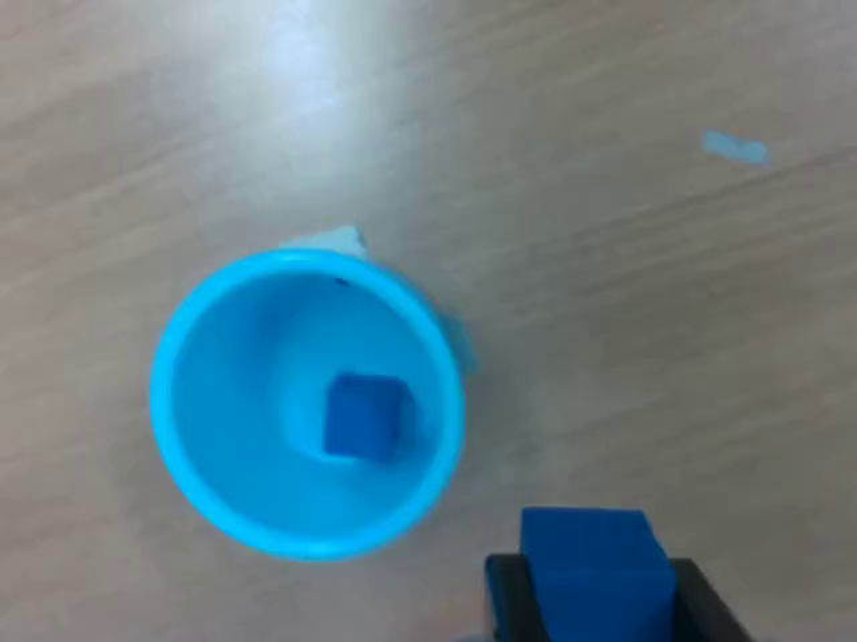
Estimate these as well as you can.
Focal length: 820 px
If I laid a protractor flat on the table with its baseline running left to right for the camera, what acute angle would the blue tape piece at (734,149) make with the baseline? 16°.
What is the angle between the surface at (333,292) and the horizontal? 5°.
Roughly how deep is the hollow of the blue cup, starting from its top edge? 71 mm.
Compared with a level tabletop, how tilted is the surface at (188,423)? 83°.
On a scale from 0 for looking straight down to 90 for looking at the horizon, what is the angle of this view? 10°.
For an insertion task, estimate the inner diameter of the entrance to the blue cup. 90 mm.
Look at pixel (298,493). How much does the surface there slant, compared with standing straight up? 2°.
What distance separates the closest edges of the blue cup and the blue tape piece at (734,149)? 117 mm.
